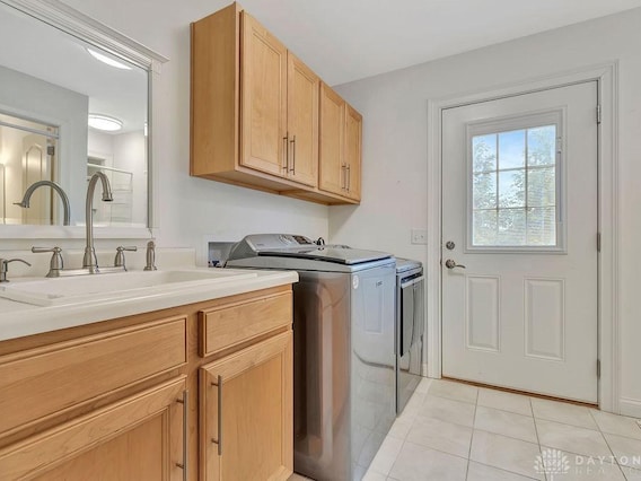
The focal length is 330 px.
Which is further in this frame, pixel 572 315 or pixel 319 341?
pixel 572 315

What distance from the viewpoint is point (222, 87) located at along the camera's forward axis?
59.3 inches

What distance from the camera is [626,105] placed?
6.72 feet

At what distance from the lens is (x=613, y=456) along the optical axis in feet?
5.41

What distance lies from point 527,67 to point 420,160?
2.89 feet

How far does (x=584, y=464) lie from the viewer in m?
1.59

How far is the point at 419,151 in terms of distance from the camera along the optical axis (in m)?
2.61

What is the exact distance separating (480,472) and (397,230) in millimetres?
1615

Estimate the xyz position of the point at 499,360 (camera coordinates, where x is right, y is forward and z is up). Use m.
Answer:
(1.24, 2.37, -0.84)

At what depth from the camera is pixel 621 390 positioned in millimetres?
2052

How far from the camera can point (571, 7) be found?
2.02m

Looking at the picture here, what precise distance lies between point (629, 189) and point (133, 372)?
266 centimetres

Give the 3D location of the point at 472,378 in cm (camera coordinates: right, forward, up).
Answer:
(109, 245, -100)

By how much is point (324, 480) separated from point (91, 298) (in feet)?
4.17

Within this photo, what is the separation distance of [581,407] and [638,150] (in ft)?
5.18

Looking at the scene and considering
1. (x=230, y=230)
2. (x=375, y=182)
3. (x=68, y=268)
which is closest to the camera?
(x=68, y=268)

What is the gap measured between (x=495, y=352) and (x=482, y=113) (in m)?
1.69

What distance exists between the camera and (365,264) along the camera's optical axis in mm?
1508

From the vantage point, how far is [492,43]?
237 centimetres

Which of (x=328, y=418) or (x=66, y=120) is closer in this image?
(x=66, y=120)

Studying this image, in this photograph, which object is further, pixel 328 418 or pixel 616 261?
pixel 616 261

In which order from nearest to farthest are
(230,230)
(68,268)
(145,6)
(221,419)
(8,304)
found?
(8,304)
(221,419)
(68,268)
(145,6)
(230,230)

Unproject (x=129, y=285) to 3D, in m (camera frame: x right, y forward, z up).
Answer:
(-0.72, 1.21, -0.17)
